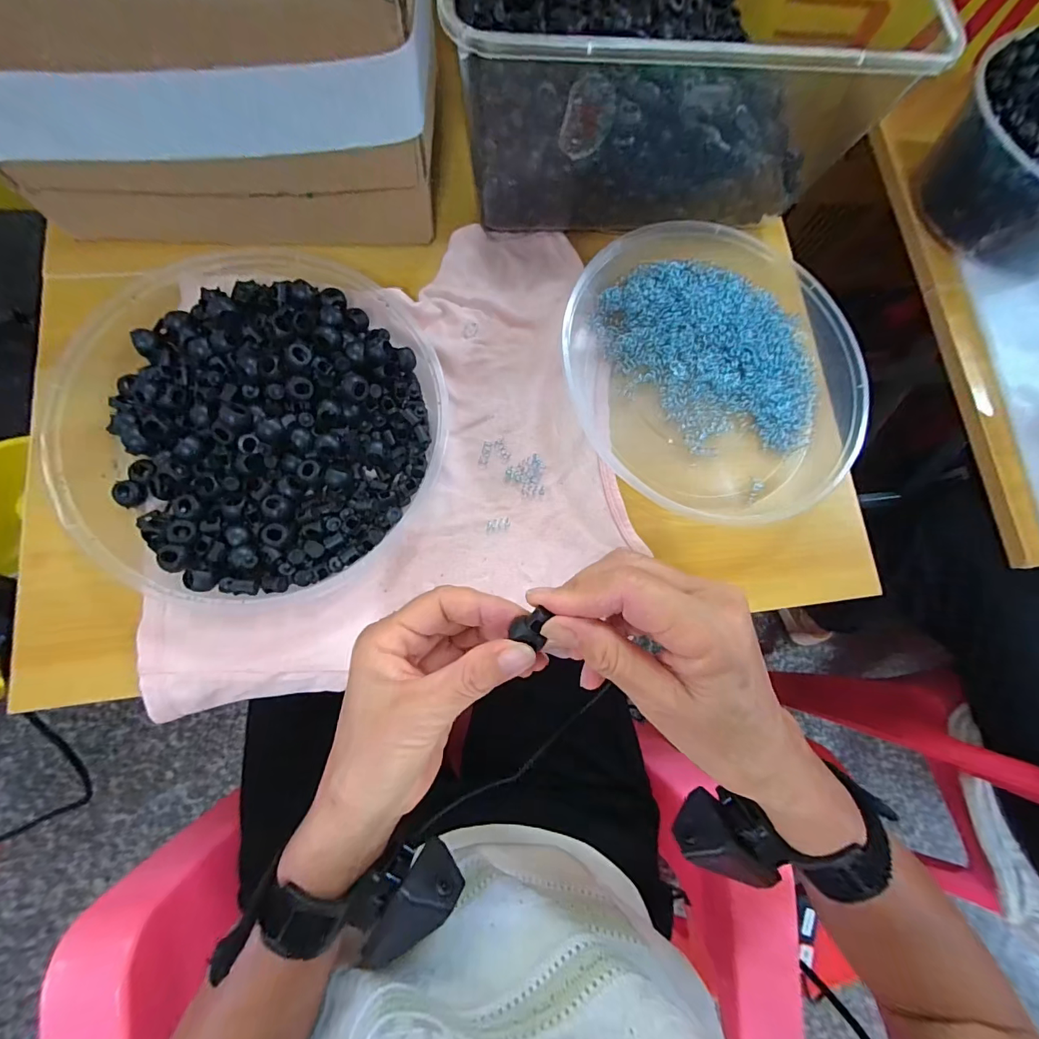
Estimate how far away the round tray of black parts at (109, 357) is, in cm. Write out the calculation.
Endpoints: (49, 497), (414, 326)
Actual span ≈ 26.8 cm
Apparent span = √((414 - 49)² + (497 - 326)²) = 403 px
Focal length ≈ 440 px
Depth = focal length · actual span / apparent span = 440 · 26.8 / 403 = 29.3 cm
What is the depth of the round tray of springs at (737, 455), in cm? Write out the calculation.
Endpoints: (565, 373), (866, 373)
Actual span ≈ 22.8 cm
Apparent span = 866 - 565 = 301 px
Depth = focal length · actual span / apparent span = 440 · 22.8 / 301 = 33.3 cm
